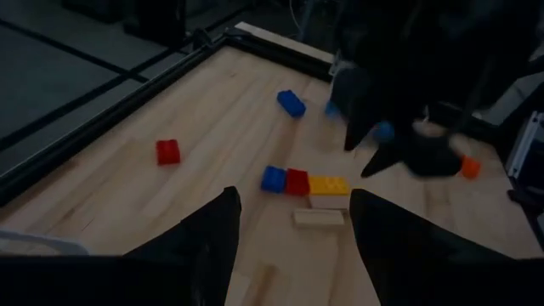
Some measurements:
Input: gripper aperture needed for the red block at (297, 185)?
(A) 3 centimeters (B) 11 centimeters (C) 6 centimeters
Output: (A) 3 centimeters
Input: For this photo, is the small blue studded plastic brick at (290, 101) or the red block at (297, 185) closer to the camera?
(A) the small blue studded plastic brick (B) the red block
Output: (B) the red block
Input: Depth reading at the yellow brick at (325, 185)?
(A) 83 centimeters (B) 42 centimeters (C) 21 centimeters
Output: (B) 42 centimeters
